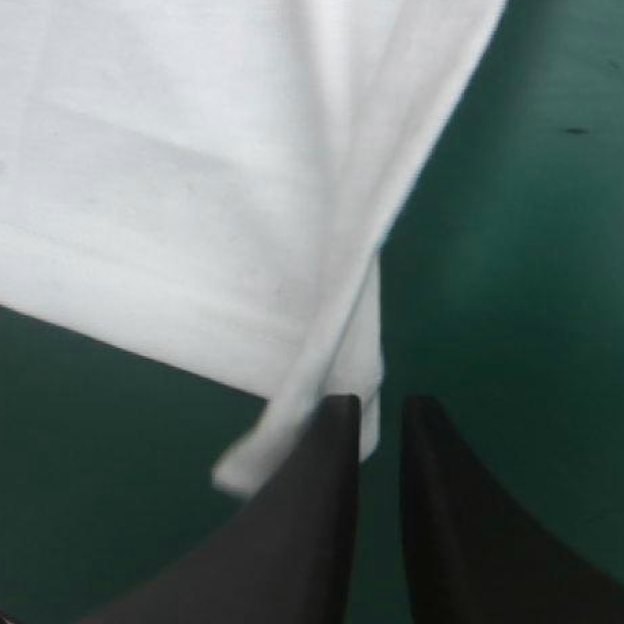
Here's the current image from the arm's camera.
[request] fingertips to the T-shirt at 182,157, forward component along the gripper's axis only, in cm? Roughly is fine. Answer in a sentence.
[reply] The gripper's remaining advance to be level with the T-shirt at 182,157 is 5 cm.
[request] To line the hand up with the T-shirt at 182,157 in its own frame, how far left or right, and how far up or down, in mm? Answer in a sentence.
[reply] The in-plane displacement from the gripper axis to the T-shirt at 182,157 amounts to 46 mm to the left and 42 mm up.
